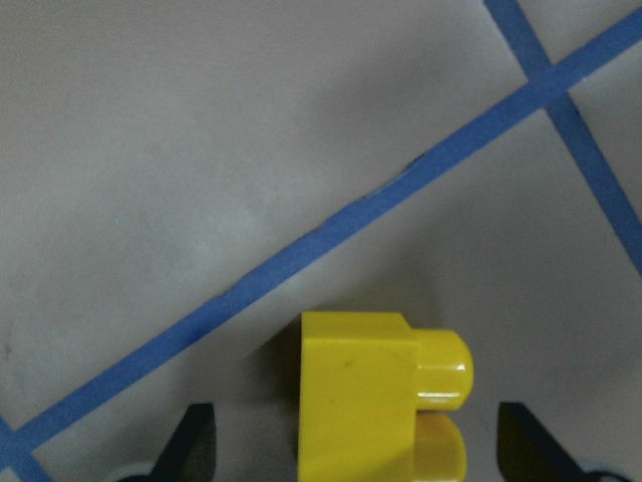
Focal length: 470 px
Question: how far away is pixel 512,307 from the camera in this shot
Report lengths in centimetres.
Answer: The camera sees pixel 512,307 at a depth of 17.7 centimetres.

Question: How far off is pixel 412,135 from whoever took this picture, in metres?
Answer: The z-distance from the camera to pixel 412,135 is 0.167 metres.

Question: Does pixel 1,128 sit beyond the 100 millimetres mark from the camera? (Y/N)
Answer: Y

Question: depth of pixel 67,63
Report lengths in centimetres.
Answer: The depth of pixel 67,63 is 15.9 centimetres.

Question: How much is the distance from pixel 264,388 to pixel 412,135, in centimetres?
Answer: The segment joining pixel 264,388 and pixel 412,135 has a length of 10.9 centimetres.

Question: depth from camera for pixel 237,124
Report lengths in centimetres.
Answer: Pixel 237,124 is at a depth of 16.4 centimetres.

